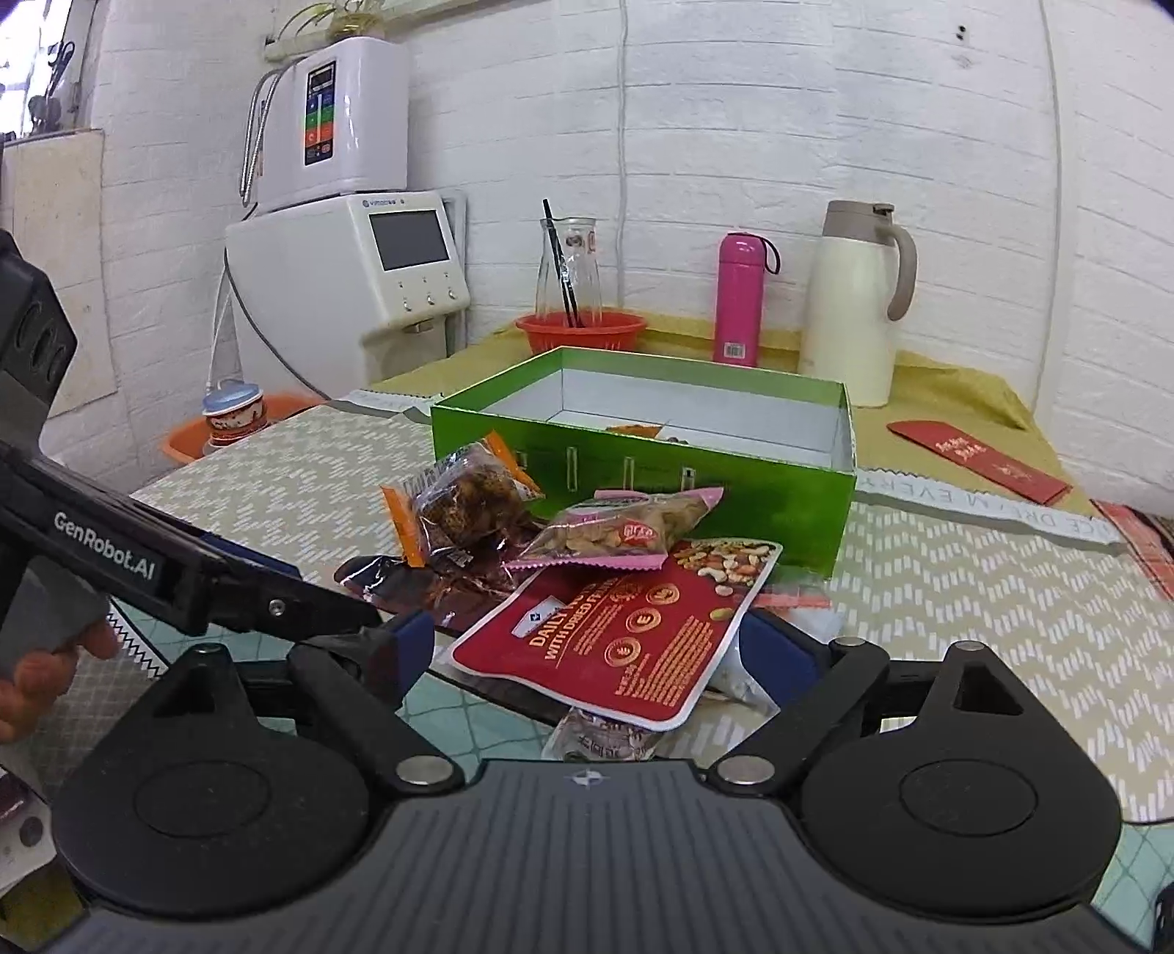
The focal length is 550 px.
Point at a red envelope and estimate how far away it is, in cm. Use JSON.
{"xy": [943, 439], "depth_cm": 51.5}
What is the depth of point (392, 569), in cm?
28.6
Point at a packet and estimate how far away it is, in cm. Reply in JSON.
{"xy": [475, 492], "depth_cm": 28.3}
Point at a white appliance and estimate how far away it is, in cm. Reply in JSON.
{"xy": [348, 286], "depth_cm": 74.5}
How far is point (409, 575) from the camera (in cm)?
28.3
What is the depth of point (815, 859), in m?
0.04
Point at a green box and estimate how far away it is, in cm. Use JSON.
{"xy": [772, 439], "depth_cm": 48.5}
